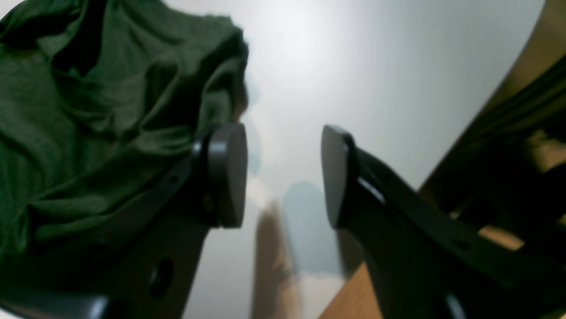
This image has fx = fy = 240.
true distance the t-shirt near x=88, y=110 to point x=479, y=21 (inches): 11
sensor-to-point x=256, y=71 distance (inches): 7
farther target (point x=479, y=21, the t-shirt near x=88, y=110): t-shirt near x=88, y=110
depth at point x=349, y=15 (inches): 6
